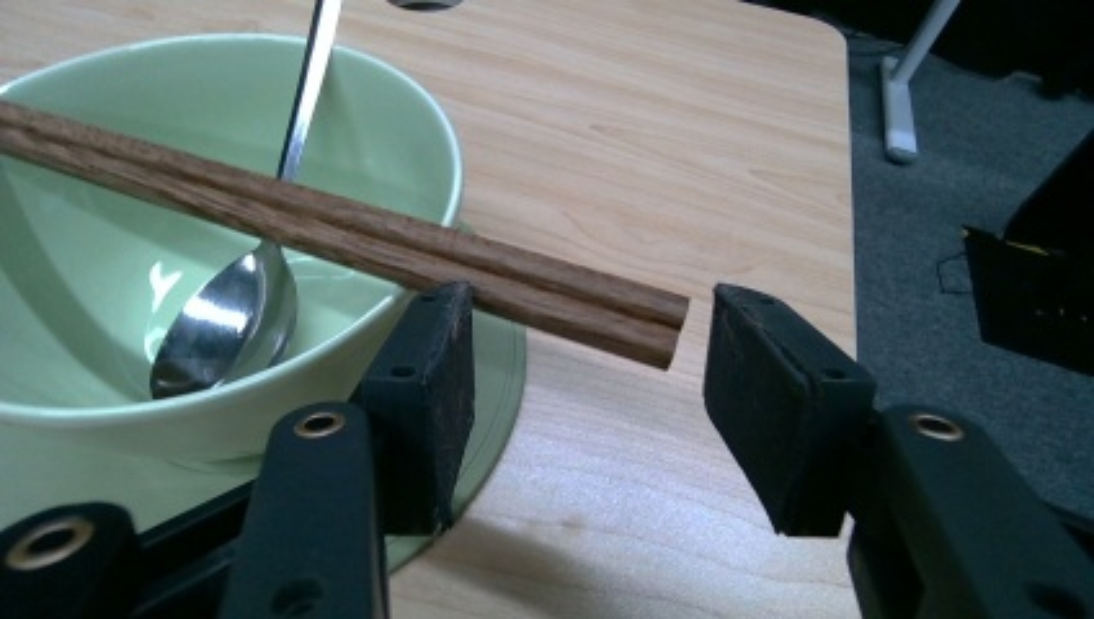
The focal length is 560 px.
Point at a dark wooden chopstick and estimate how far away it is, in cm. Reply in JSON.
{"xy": [610, 313], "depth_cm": 9.3}
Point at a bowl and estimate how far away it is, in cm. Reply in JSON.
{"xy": [107, 259], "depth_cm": 16.0}
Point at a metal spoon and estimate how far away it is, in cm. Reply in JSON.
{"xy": [233, 328], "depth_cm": 14.8}
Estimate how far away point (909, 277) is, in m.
1.110
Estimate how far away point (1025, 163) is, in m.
1.381
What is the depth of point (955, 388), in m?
0.963
